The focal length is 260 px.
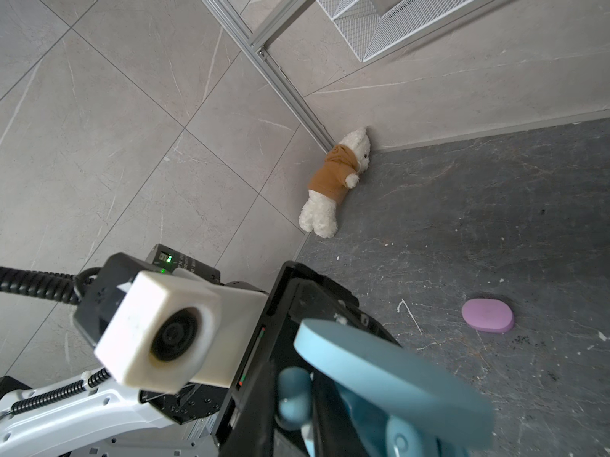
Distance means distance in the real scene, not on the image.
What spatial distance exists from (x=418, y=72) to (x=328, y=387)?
62.4 cm

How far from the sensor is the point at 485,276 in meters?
0.417

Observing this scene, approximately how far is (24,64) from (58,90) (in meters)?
0.054

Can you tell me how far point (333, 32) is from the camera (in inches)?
22.35

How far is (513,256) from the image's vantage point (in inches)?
16.01

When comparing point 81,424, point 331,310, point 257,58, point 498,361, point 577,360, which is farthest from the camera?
point 257,58

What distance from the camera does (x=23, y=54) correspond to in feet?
1.473

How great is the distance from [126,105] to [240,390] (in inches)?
25.14

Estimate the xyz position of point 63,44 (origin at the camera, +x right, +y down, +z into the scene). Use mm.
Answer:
(-465, -330, 479)

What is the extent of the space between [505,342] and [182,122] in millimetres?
740

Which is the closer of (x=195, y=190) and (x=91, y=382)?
(x=91, y=382)

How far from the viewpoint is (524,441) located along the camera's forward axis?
0.304 metres

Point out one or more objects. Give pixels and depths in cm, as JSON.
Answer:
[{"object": "shut lilac case", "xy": [487, 315], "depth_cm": 36.9}]

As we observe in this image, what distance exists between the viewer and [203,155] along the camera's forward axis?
0.653 m

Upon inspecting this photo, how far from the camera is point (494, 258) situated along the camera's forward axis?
423 millimetres

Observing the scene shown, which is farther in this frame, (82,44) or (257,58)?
(257,58)

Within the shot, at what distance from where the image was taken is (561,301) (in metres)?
0.346

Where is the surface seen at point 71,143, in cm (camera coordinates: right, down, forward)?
(-46.8, -16.0, 49.9)
